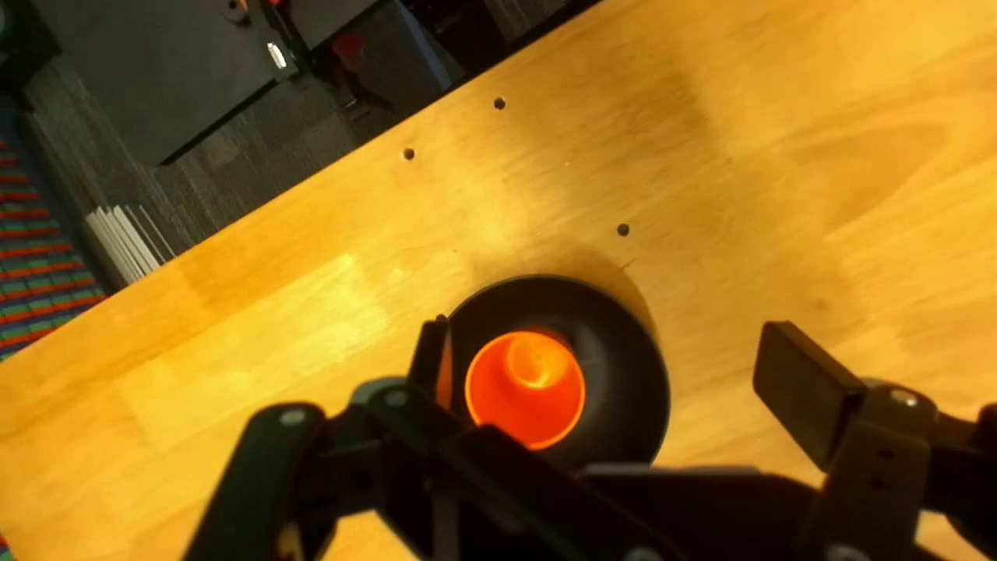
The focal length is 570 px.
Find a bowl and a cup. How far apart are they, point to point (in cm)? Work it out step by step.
Bowl: at (627, 382), depth: about 43.9 cm
Cup: at (530, 389), depth: about 45.6 cm
Offset across the image: about 7.4 cm
Depth offset = 45.6 - 43.9 = 1.7 cm
Straight-line distance = sqrt(offset across the image^2 + depth offset^2) = sqrt(7.4^2 + 1.7^2) = 7.6 cm
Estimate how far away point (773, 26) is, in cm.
39.5
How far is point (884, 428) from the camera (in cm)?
9.9
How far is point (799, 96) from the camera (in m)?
0.400
